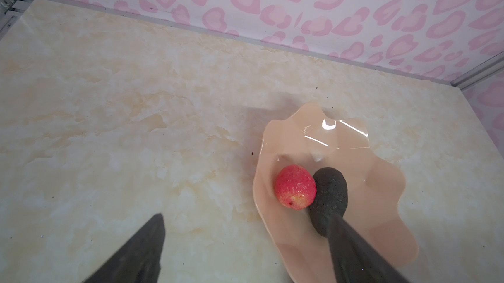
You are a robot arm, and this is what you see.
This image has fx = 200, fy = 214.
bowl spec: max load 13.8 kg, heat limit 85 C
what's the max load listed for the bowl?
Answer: The bowl's max load is listed as 13.8 kg.
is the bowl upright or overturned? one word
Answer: Upright
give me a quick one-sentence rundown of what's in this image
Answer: A light pink bowl holding a round red item and a dark, bumpy oval item sits on a cream marbled surface, with pink heart-patterned material along the top edge.
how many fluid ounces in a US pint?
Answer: There are 16 US fluid ounces in a US pint.
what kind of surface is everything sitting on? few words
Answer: Cream marble-patterned surface
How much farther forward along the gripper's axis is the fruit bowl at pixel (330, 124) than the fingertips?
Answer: 24.1 cm
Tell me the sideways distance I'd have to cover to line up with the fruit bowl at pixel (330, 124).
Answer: Right: 15.5 cm
